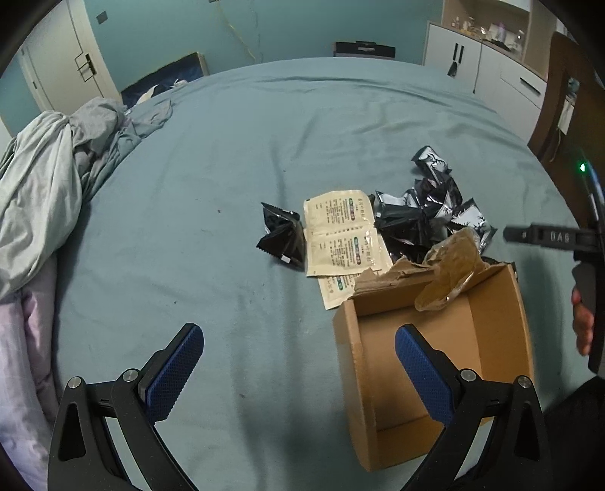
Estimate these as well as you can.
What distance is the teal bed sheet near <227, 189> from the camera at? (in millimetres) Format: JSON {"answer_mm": 306}
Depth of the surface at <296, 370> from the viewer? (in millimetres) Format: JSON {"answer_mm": 197}
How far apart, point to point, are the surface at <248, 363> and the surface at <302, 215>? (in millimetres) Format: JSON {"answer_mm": 176}
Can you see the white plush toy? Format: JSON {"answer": false}
